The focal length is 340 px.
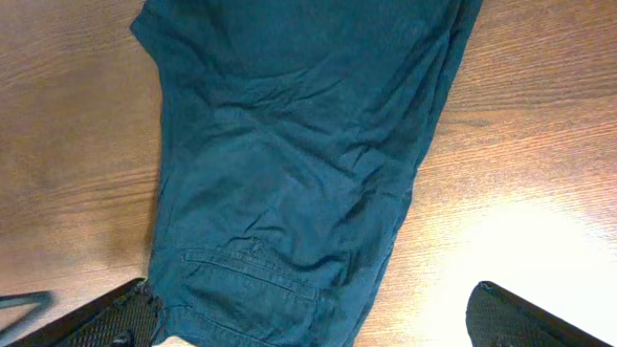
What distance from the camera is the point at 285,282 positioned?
35.3 centimetres

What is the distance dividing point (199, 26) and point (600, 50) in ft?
1.265

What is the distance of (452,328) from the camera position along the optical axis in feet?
1.075

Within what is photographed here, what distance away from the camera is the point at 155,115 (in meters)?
0.379

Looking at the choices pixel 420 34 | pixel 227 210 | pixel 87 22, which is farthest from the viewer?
pixel 87 22

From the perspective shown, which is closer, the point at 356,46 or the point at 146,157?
the point at 356,46

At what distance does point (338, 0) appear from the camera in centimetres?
33.5

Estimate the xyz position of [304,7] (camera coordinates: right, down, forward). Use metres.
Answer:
(-0.004, -0.167, 0.342)

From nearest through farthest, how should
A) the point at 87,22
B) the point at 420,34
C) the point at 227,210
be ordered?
the point at 420,34 → the point at 227,210 → the point at 87,22

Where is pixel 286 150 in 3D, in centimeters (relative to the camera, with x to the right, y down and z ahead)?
(-2.2, -2.4, 34.9)

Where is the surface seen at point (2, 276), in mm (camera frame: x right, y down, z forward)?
(-379, 127, 421)

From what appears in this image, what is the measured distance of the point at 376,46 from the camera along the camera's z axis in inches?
13.00

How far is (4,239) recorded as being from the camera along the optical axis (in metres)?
0.419

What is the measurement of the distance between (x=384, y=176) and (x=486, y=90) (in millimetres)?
124

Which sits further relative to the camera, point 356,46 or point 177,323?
point 177,323

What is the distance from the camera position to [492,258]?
12.56 inches

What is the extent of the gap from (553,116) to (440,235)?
149 mm

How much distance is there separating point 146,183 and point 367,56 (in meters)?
0.276

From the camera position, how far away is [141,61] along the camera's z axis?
380 millimetres

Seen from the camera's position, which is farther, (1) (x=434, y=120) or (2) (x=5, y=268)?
(2) (x=5, y=268)

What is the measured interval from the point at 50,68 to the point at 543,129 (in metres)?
0.537

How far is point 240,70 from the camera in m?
0.356

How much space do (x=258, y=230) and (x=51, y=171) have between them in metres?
0.266
